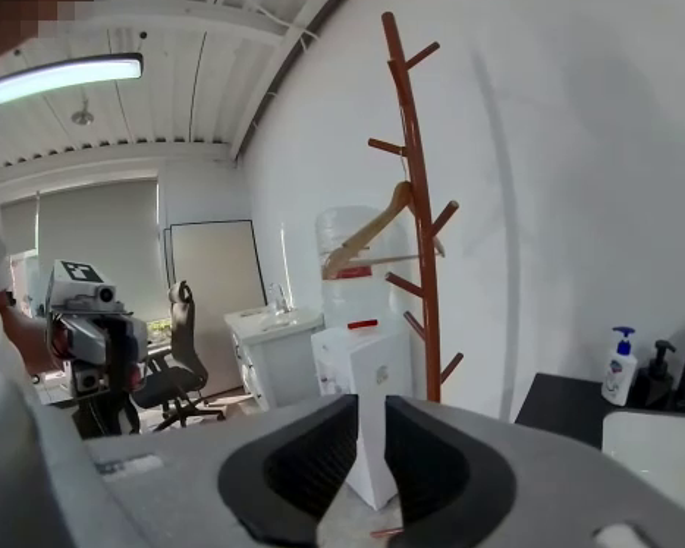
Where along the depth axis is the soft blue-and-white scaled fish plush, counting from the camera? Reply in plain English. I don't see a soft blue-and-white scaled fish plush.
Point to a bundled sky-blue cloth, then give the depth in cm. No bundled sky-blue cloth in view, so I can't say.
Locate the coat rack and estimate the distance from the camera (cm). (418, 200), 39.4 cm
